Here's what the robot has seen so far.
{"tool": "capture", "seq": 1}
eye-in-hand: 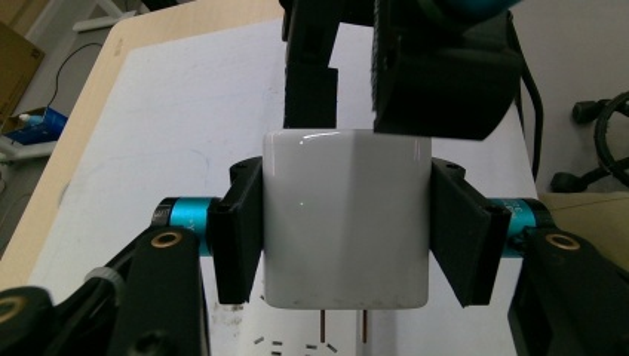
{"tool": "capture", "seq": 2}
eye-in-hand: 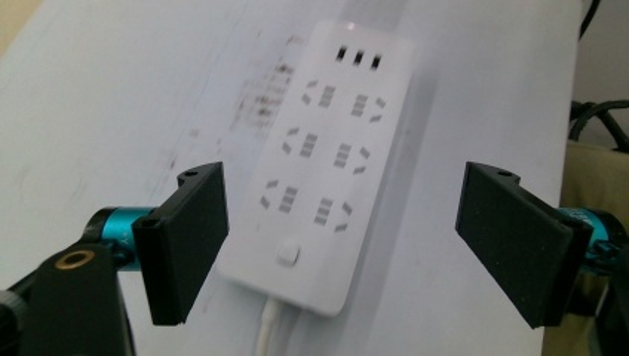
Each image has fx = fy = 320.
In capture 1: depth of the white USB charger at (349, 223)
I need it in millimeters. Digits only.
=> 86
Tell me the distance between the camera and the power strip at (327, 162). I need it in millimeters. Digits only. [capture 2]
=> 226
